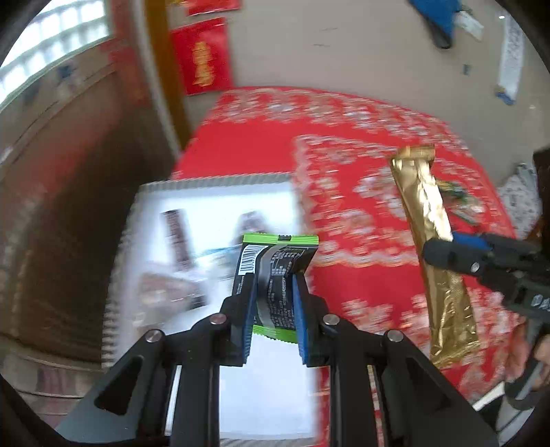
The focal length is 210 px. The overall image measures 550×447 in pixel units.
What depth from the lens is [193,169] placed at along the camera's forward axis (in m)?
0.345

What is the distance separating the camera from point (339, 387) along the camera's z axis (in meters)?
0.047

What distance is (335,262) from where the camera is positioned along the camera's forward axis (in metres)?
0.254

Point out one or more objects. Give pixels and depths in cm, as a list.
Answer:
- black-and-green packet (275, 272): 12.4 cm

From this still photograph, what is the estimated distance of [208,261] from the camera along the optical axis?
0.218m

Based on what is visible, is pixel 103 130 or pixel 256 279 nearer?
pixel 256 279

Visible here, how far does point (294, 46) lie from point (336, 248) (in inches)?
23.44

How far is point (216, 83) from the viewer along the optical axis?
0.551 meters

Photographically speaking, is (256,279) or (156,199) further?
(156,199)

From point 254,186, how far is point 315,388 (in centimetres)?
26.8

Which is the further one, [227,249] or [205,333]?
[227,249]

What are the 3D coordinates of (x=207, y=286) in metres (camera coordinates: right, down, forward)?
(-0.076, 0.070, 0.232)

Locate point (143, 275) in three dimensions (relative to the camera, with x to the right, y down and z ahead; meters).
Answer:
(-0.164, 0.061, 0.227)

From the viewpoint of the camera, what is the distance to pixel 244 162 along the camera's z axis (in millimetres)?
354

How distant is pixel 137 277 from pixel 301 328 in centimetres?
24.0

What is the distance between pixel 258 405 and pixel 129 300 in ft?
0.641

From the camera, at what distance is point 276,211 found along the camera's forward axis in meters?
0.291

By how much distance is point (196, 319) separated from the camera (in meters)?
0.210
